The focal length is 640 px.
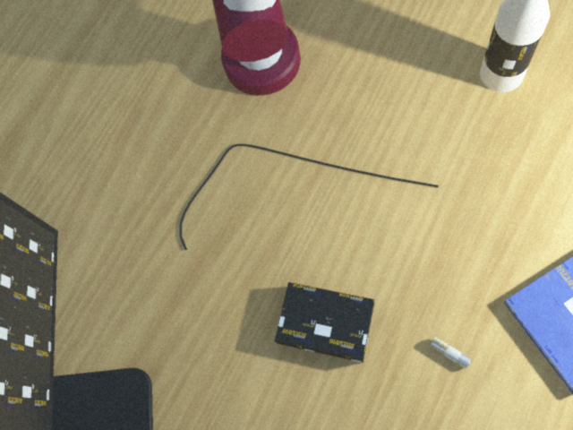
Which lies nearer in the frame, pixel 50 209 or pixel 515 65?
pixel 515 65

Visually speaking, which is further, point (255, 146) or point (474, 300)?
point (255, 146)

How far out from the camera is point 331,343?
790 mm

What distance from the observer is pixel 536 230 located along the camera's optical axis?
0.832 m

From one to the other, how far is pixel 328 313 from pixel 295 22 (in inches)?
17.99

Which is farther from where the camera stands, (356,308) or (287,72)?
(287,72)

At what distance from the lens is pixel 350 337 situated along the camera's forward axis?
790mm

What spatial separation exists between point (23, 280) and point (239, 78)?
0.413m

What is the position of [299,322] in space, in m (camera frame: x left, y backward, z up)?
(-0.016, -0.804, -0.134)

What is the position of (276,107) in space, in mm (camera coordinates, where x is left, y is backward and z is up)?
(15, -938, 158)

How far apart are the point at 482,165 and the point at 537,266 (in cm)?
15.4

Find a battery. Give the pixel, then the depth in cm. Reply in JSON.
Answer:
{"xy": [450, 352], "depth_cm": 78.1}

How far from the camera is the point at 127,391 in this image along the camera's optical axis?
818 mm

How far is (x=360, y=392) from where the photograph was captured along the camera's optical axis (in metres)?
0.792

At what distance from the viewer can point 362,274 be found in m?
0.841

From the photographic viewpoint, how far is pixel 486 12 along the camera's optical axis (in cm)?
94.7

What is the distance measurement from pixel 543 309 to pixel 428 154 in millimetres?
253

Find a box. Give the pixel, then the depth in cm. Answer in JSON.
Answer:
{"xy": [325, 322], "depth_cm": 80.0}

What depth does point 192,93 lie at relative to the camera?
0.963 m
